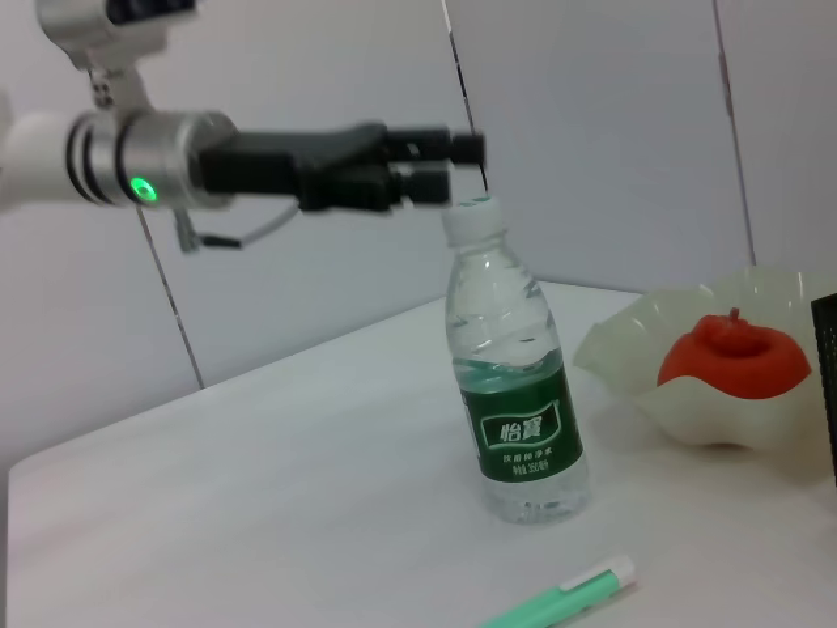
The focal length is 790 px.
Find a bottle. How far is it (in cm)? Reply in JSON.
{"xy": [504, 346], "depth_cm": 40.4}
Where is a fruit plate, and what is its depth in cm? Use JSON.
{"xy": [625, 347], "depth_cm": 54.4}
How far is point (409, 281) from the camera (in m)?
0.965
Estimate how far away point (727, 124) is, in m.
0.623
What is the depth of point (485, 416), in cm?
41.9
